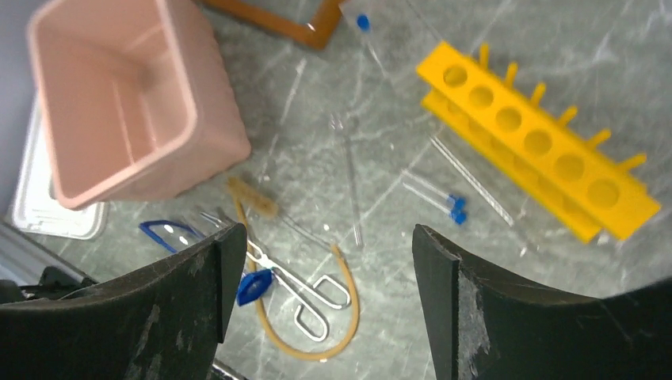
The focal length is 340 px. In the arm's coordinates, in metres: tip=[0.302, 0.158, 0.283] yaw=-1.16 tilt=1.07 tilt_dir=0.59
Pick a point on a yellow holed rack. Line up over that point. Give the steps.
Yellow holed rack: pixel (584, 186)
Spot straight below the gripper: (410, 243)
Error right in the image ~ 0.155 m
Error up in the image ~ 0.044 m
Image right, in the arm's axes = (cos(yaw), sin(yaw)) = (cos(-1.16), sin(-1.16)) = (0.399, -0.917)
Image up, in the arm's axes = (-sin(yaw), cos(yaw)) = (0.917, 0.399)
Move = error right * image right + error up * image up = 0.155 * (0.399, -0.917) + 0.044 * (0.917, 0.399) = (0.102, -0.125) m
Target = tip + move = (0.302, 0.158) + (0.102, -0.125) = (0.404, 0.033) m
Distance to move = sqrt(0.102**2 + (-0.125)**2) = 0.161 m
Lined up already (within 0.02 m)? 0.161 >= 0.02, so no
